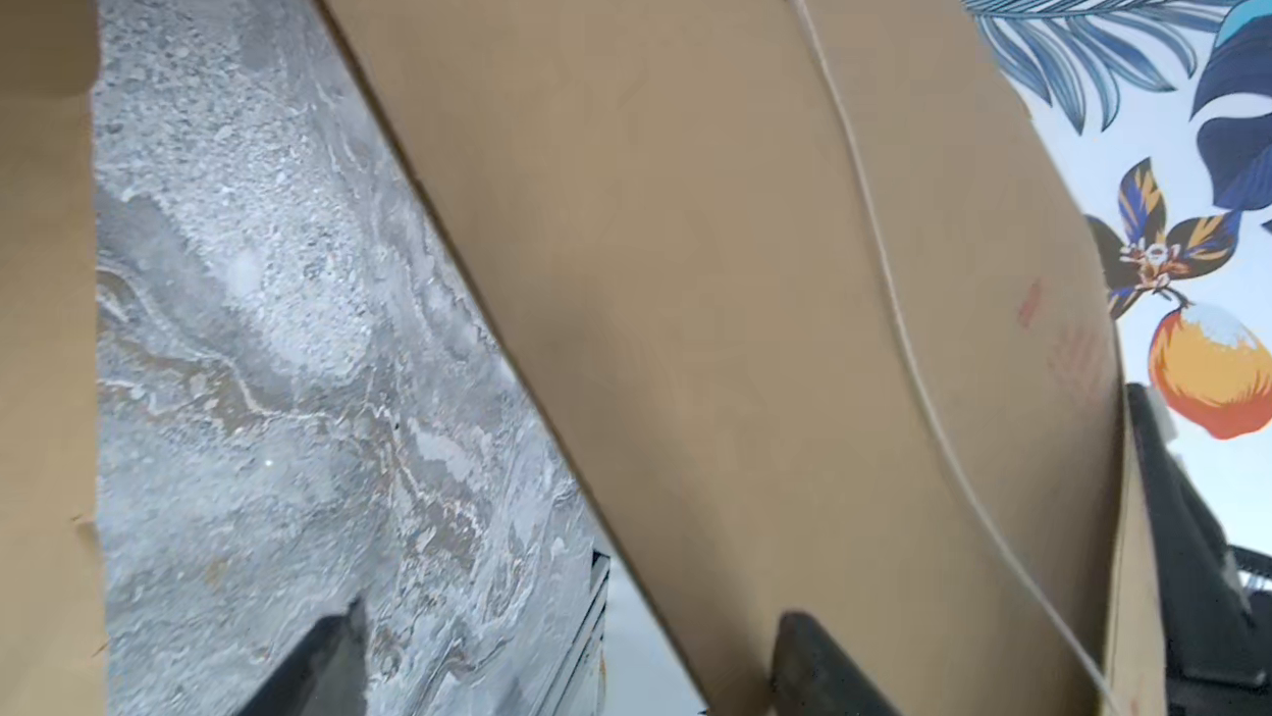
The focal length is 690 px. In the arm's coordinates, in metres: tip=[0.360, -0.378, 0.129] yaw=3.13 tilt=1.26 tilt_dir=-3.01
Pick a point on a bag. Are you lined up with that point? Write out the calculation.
Bag: pixel (665, 164)
Spot straight below the gripper: (570, 655)
Offset right in the image ≈ 0.050 m
Offset up in the image ≈ 0.056 m
Image right, in the arm's axes = (cos(yaw), sin(yaw)) = (cos(3.13), sin(3.13)) = (-1.000, 0.012)
Image up, in the arm's axes = (-sin(yaw), cos(yaw)) = (-0.012, -1.000)
Move = offset right × image right + offset up × image up = 0.050 × (-1.000, 0.012) + 0.056 × (-0.012, -1.000) = (-0.051, -0.055) m
Target = tip + move = (0.360, -0.378) + (-0.051, -0.055) = (0.309, -0.433) m
Length of the move = √((-0.051)² + (-0.055)²) = 0.075 m
Lined up (within 0.02 m)? 0.075 ≥ 0.02, so no
